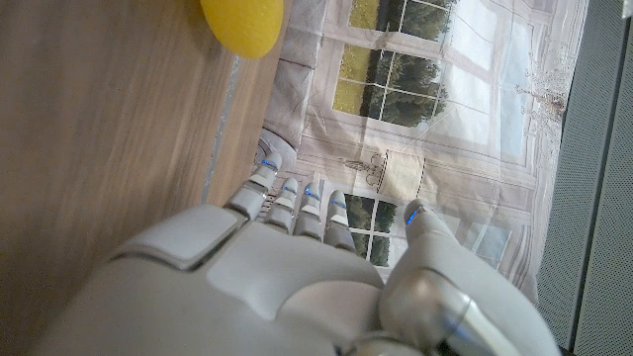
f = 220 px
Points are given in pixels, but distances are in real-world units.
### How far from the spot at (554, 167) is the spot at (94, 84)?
36.5 inches

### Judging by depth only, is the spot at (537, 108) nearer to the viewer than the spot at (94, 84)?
no

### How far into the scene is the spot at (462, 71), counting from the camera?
21.1 inches

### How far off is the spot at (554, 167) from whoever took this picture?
24.5 inches

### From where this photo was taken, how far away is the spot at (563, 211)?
43.0 inches

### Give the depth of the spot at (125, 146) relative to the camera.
4.9 inches

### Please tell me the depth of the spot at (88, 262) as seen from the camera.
4.6 inches

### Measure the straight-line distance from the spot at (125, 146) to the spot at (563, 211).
64.6 inches

